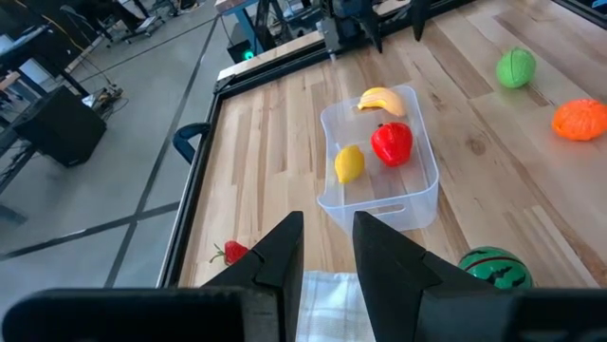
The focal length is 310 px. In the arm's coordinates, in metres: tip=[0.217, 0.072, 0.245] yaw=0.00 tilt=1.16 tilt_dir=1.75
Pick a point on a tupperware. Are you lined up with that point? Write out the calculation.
Tupperware: at (417, 203)
Spot straight below the gripper: below the picture
Error right in the picture ≈ 0.038 m
Error up in the picture ≈ 0.155 m
Picture right, in the arm's axes = (cos(yaw), sin(yaw)) = (cos(0.00), sin(0.00)) = (1.000, 0.000)
Picture up, in the arm's axes = (-sin(yaw), cos(yaw)) = (0.000, 1.000)
Move = error right × picture right + error up × picture up = 0.038 × (1.000, 0.000) + 0.155 × (0.000, 1.000) = (0.038, 0.155) m
Target = tip + move = (0.217, 0.072) + (0.038, 0.155) = (0.255, 0.227) m
Length of the move = √(0.038² + 0.155²) = 0.160 m
Lined up (within 0.02 m)? 0.160 ≥ 0.02, so no
